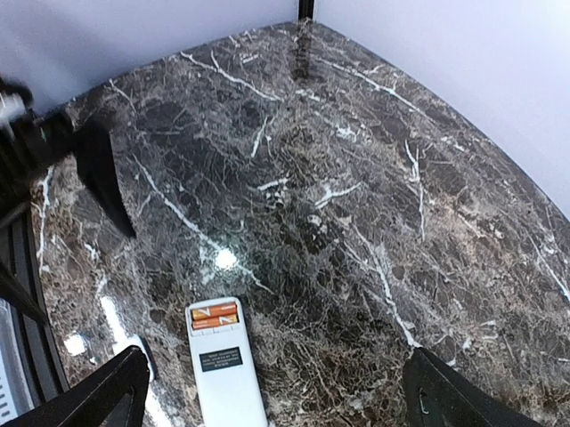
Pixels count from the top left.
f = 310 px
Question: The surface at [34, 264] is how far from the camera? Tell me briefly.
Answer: It's about 302 mm away.

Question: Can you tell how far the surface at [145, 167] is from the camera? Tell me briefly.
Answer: It's about 388 mm away.

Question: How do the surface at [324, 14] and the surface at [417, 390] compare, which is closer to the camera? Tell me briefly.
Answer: It looks like the surface at [417, 390] is nearer.

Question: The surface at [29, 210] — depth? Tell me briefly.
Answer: I'd say 347 mm.

